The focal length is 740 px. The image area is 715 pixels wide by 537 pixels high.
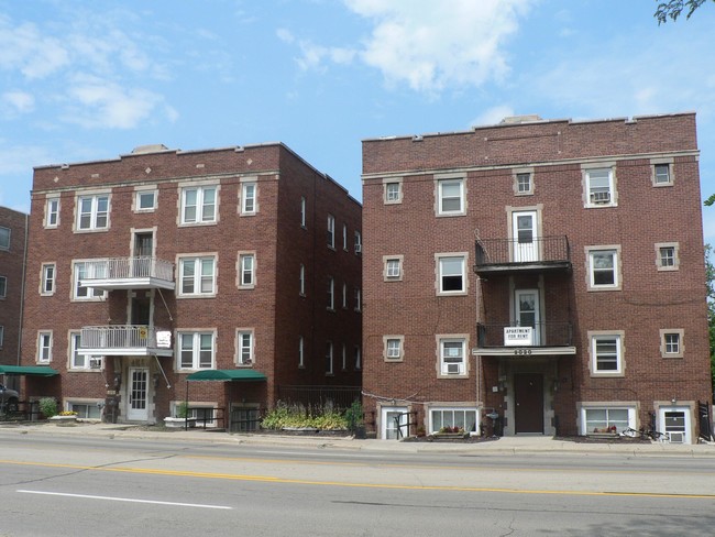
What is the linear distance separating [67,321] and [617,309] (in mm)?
23936

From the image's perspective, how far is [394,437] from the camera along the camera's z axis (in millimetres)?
27812

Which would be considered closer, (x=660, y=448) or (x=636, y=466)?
(x=636, y=466)

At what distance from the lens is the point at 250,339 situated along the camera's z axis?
1222 inches

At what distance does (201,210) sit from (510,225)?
1349 cm

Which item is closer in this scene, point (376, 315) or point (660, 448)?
point (660, 448)

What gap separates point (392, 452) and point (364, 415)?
239 inches

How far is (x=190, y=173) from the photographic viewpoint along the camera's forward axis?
108ft

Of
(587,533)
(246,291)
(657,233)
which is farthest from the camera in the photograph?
(246,291)

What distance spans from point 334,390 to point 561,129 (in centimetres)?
1386

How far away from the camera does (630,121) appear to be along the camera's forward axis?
27016 millimetres

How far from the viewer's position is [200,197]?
32.7 m

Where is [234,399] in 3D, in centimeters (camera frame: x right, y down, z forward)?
(-508, 545, 3075)

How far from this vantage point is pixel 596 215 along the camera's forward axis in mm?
27125

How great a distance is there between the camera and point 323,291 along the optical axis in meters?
36.8

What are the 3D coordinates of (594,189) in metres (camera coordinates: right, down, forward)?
(8.73, -2.90, 27.33)

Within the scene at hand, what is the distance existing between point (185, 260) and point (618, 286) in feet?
59.0

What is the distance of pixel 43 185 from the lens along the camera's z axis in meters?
35.7

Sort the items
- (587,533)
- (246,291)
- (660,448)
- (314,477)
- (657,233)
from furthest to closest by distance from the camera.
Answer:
(246,291) > (657,233) > (660,448) > (314,477) > (587,533)

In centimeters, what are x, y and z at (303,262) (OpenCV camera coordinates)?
(-252, -28, 3438)

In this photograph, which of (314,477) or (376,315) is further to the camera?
(376,315)

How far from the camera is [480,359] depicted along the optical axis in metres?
27.3

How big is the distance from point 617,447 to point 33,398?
25.7m
